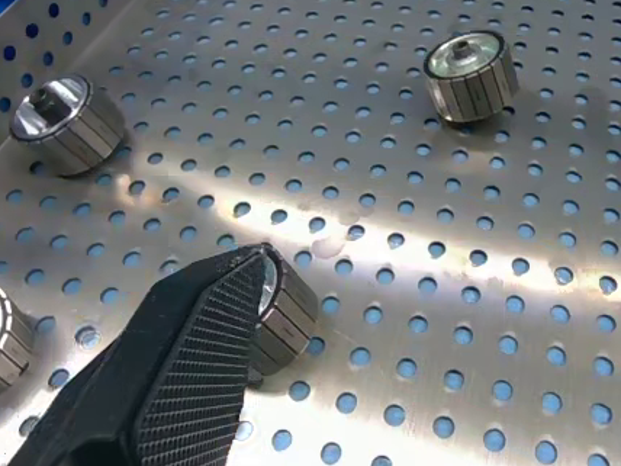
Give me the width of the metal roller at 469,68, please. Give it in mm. 37 millimetres
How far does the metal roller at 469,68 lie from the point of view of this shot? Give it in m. 0.24 metres
